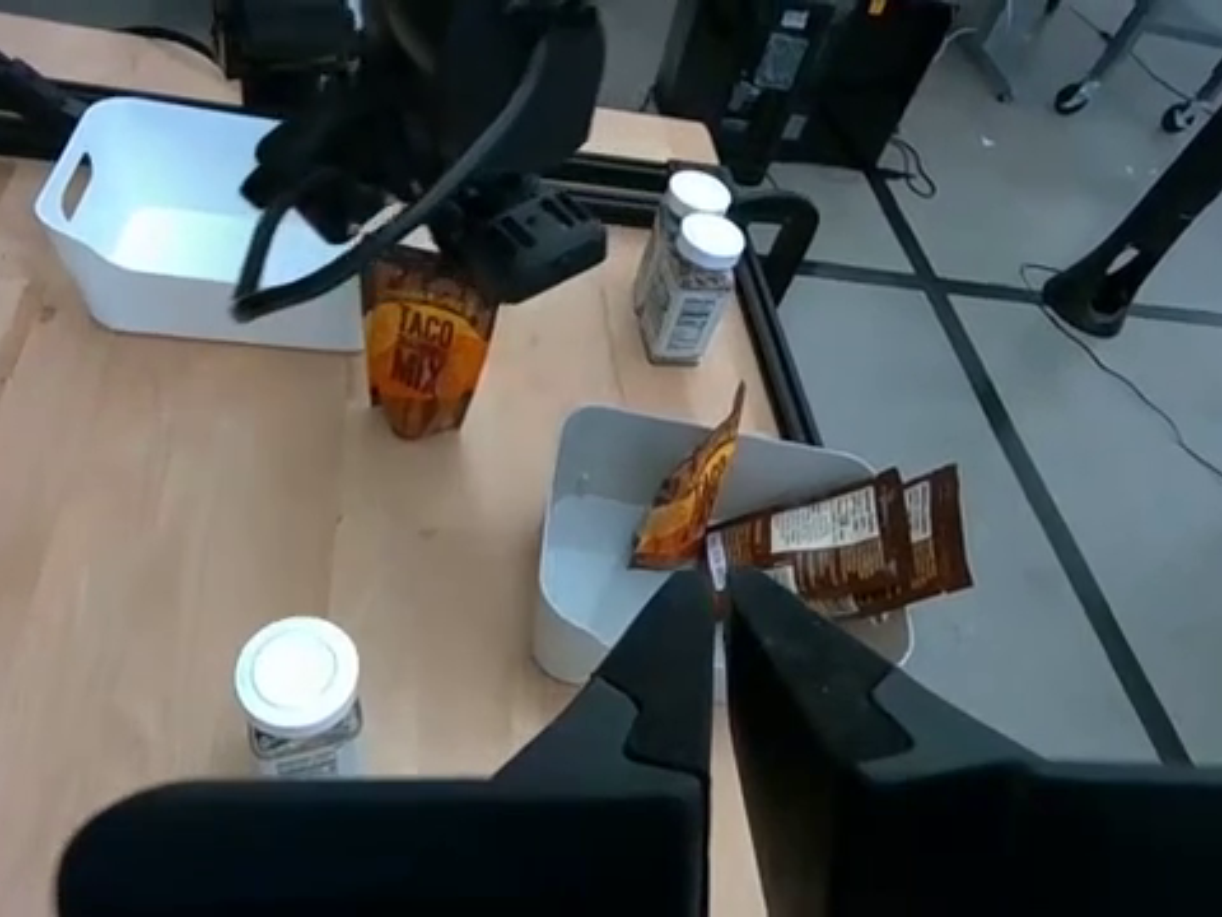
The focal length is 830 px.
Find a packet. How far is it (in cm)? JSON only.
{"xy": [426, 309], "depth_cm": 45.3}
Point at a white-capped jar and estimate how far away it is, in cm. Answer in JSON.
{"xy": [296, 661], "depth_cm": 31.2}
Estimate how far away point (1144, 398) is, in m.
2.187
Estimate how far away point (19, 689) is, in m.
0.378
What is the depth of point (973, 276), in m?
2.348
